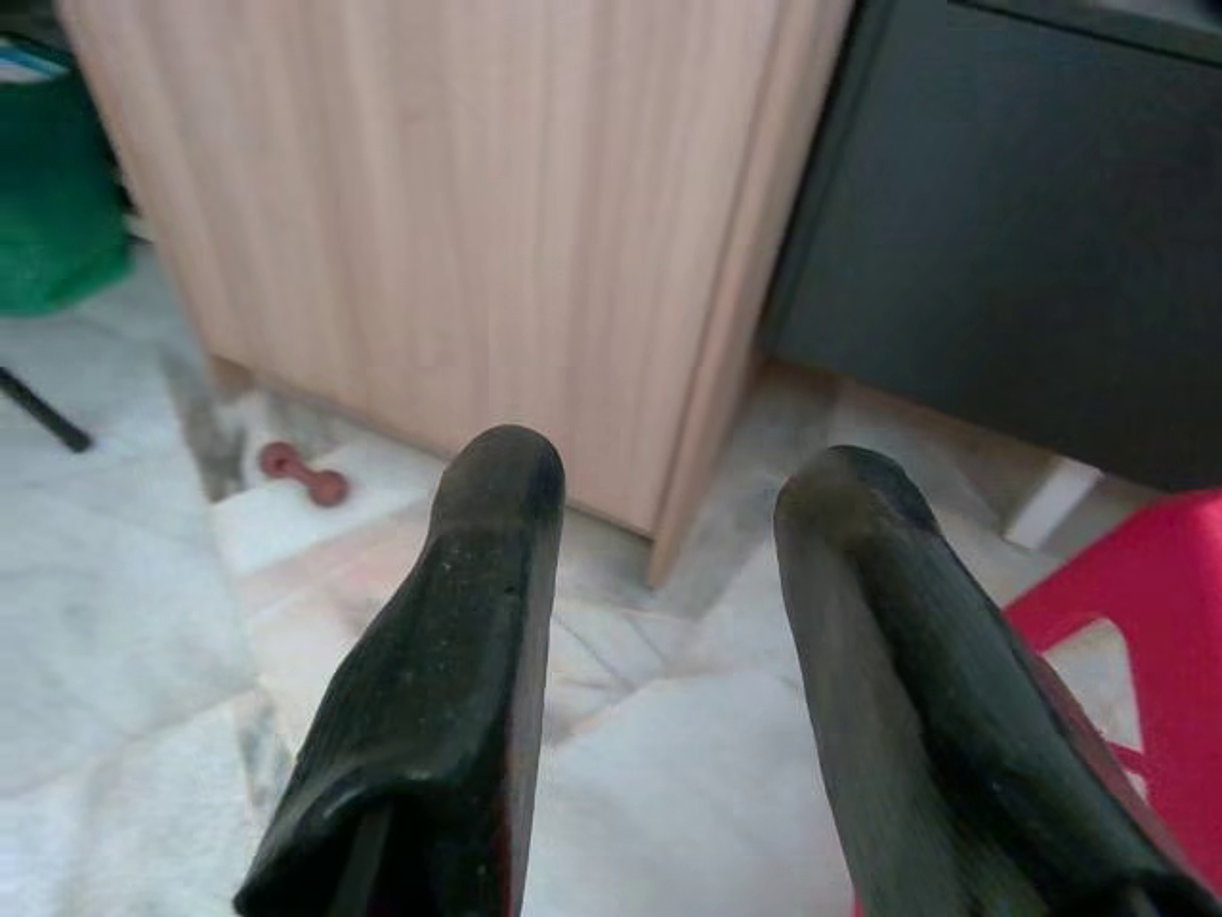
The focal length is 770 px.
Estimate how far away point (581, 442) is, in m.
0.68
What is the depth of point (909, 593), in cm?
6.9
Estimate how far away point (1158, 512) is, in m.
0.38
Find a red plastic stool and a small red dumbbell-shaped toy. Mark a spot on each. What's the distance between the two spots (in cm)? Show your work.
Red plastic stool: pixel (1152, 577), depth: about 36.4 cm
Small red dumbbell-shaped toy: pixel (277, 457), depth: about 81.2 cm
Gap in the image plane: about 61.5 cm
Depth gap = 81.2 - 36.4 = 44.8 cm
Distance = sqrt(gap in the image plane^2 + depth gap^2) = sqrt(61.5^2 + 44.8^2) = 76.1 cm
